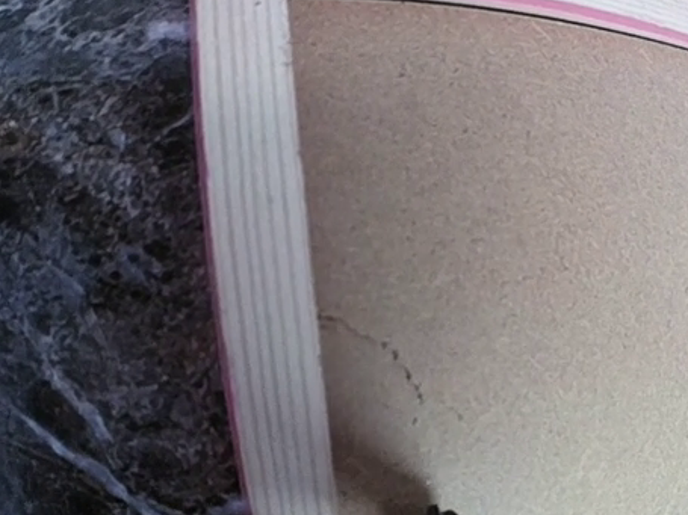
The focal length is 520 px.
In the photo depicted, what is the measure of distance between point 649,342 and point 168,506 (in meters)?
0.117

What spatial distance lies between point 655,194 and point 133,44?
123mm

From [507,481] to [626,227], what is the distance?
65 millimetres

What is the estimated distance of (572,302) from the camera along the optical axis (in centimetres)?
10.6

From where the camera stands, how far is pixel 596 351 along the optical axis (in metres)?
0.108

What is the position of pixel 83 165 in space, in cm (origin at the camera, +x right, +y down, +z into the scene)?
(-4.6, -1.6, 8.3)

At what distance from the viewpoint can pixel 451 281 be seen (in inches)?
3.86

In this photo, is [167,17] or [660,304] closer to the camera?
[167,17]

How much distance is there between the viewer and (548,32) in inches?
4.12

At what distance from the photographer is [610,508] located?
11.2cm

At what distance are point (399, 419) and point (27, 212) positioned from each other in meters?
0.079

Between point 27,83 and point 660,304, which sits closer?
point 27,83

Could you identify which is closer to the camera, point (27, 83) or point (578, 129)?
point (27, 83)

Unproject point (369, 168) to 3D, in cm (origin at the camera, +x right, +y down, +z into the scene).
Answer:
(0.5, -1.6, 9.4)

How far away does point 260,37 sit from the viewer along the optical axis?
0.266 ft

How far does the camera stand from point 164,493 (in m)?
0.090

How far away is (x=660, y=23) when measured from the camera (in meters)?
0.109

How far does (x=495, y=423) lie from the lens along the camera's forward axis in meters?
0.101

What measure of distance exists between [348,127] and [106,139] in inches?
1.72

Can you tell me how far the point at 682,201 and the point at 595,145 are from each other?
0.116 feet

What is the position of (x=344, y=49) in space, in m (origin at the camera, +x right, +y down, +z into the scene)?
(0.000, -0.039, 0.092)
